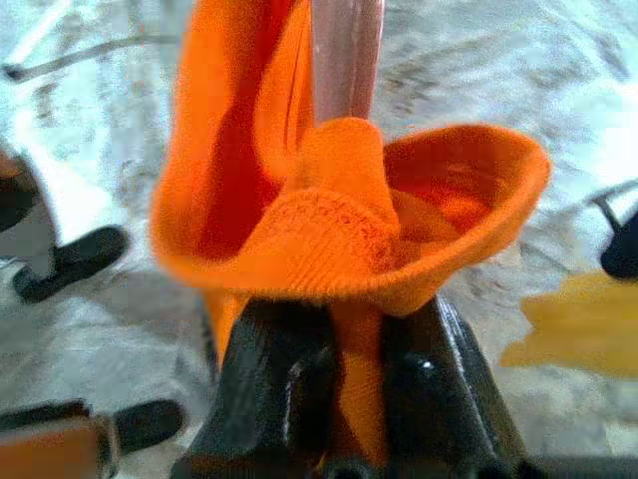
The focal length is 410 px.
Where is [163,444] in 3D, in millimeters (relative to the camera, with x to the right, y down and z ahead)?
(-250, 335, 652)

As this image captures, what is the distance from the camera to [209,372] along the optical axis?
707mm

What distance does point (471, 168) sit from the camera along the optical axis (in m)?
0.076

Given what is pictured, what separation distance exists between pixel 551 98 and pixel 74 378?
50.63 inches

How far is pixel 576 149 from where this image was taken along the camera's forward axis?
3.495 ft

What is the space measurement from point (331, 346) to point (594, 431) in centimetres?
102.7

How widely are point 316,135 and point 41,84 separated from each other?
0.982 metres

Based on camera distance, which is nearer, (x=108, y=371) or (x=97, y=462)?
(x=97, y=462)

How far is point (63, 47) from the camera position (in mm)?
856

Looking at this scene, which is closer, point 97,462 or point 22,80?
point 97,462

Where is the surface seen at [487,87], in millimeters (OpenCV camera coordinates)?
(445, -392, 1068)

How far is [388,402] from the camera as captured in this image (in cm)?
6.2

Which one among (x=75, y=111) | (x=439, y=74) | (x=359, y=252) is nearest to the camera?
(x=359, y=252)

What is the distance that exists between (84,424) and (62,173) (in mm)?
603

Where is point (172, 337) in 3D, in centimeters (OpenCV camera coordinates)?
(-25.6, 17.8, 71.0)

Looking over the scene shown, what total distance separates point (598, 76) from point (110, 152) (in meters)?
1.324

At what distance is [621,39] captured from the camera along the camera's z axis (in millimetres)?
1262

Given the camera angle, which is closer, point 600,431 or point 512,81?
point 600,431

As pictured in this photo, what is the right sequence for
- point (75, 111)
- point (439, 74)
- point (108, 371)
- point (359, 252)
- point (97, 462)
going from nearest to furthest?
point (359, 252) < point (97, 462) < point (108, 371) < point (75, 111) < point (439, 74)

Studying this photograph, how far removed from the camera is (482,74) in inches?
42.58

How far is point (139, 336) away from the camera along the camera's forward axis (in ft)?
2.296

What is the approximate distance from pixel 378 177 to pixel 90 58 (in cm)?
100.6

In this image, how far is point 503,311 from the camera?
866 millimetres
